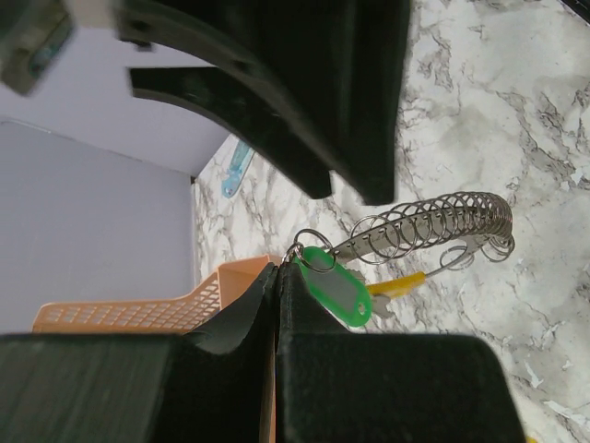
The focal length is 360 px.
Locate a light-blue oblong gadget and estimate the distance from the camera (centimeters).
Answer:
(238, 169), 73.5 centimeters

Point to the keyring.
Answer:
[433, 224]

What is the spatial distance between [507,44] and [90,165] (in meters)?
0.788

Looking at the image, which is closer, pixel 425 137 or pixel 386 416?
pixel 386 416

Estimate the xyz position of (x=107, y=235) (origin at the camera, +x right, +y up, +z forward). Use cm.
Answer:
(-38.5, -1.9, 72.4)

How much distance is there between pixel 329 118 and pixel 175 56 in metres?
0.661

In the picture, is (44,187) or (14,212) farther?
(44,187)

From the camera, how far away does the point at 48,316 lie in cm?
54.9

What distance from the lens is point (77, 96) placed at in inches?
28.07

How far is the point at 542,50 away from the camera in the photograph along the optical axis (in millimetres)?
328

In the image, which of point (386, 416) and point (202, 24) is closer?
point (386, 416)

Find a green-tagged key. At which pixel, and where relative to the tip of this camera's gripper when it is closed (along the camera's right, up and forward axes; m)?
[336, 293], offset (0.024, -0.011, 0.007)

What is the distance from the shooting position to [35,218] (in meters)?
0.650

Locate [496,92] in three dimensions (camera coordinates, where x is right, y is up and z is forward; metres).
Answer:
(0.195, 0.132, 0.353)

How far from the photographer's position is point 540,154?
309 millimetres

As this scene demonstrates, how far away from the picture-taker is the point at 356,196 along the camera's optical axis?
18.43 inches

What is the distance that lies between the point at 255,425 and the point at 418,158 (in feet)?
1.264

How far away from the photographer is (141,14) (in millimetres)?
100

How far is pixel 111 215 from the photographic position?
2.471ft

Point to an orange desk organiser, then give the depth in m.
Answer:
(138,309), 0.587 m

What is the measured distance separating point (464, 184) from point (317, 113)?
0.895ft
